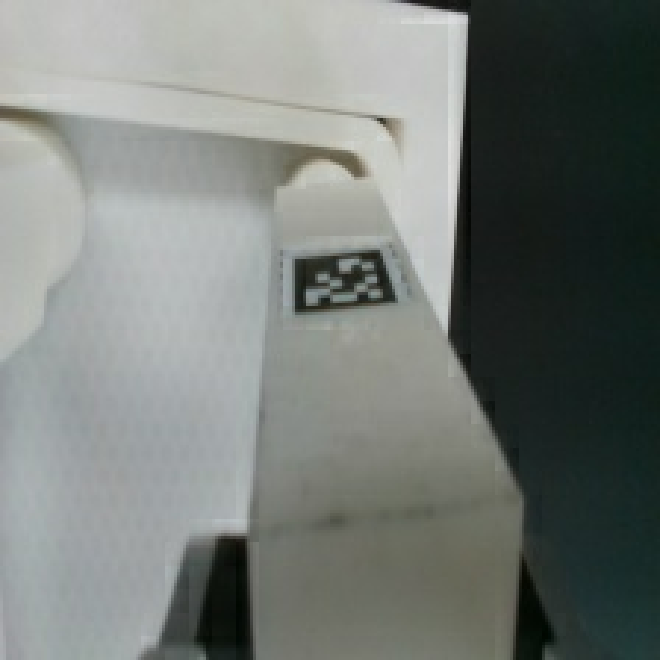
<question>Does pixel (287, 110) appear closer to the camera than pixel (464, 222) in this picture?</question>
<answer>yes</answer>
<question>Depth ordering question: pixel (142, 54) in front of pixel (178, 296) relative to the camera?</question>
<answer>yes</answer>
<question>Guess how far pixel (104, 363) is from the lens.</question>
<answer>roughly 17.9 centimeters</answer>
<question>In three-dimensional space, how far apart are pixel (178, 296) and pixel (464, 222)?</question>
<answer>roughly 11.6 centimeters</answer>
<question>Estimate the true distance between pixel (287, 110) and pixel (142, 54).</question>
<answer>roughly 4.5 centimeters</answer>
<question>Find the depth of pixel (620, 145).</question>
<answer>roughly 19.8 centimeters</answer>
